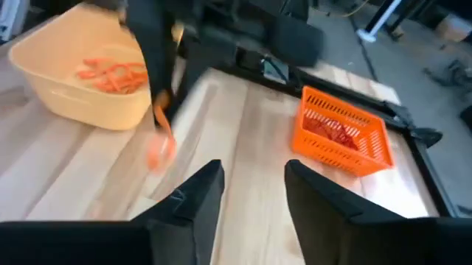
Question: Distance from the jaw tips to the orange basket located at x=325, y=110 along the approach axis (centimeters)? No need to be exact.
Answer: About 32 centimeters

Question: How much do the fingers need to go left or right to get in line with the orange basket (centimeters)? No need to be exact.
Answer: Right: 15 centimeters

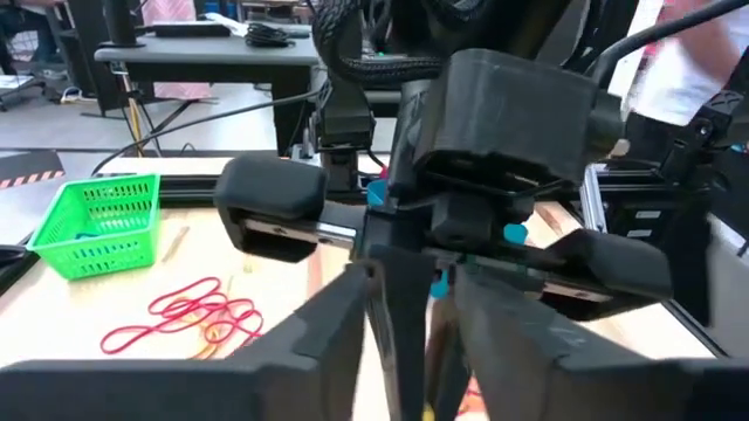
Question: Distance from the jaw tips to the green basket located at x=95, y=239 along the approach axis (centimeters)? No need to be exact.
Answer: About 26 centimeters

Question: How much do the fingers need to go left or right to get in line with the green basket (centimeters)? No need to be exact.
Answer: Left: 31 centimeters

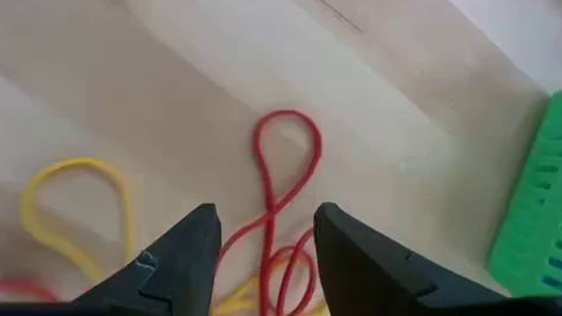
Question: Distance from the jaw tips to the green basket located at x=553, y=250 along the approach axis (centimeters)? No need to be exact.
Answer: About 3 centimeters

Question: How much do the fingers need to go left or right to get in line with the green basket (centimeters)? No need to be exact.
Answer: Right: 11 centimeters

